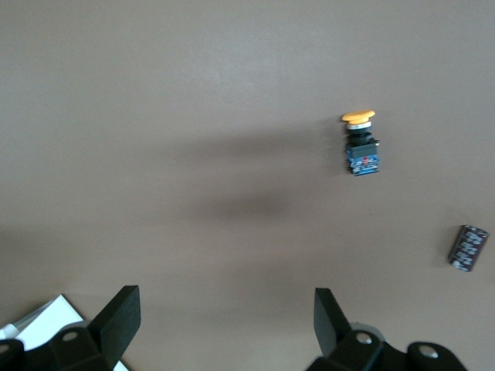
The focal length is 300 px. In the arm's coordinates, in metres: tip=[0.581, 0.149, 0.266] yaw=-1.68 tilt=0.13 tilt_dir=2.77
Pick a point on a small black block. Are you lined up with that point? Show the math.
Small black block: at (467, 247)
Going straight down, the gripper lands at: (246, 182)
Gap right in the picture ≈ 0.315 m
Gap up in the picture ≈ -0.094 m
Picture right, in the arm's axes = (cos(yaw), sin(yaw)) = (cos(-1.68), sin(-1.68)) = (-0.109, -0.994)
Picture up, in the arm's axes = (-sin(yaw), cos(yaw)) = (0.994, -0.109)
Move = gap right · picture right + gap up · picture up = 0.315 · (-0.109, -0.994) + (-0.094) · (0.994, -0.109) = (-0.128, -0.303) m
New position = tip + move = (0.581, 0.149) + (-0.128, -0.303) = (0.453, -0.154) m
Length of the move = √((-0.128)² + (-0.303)²) = 0.329 m
Lined up (within 0.02 m)? 0.329 ≥ 0.02, so no
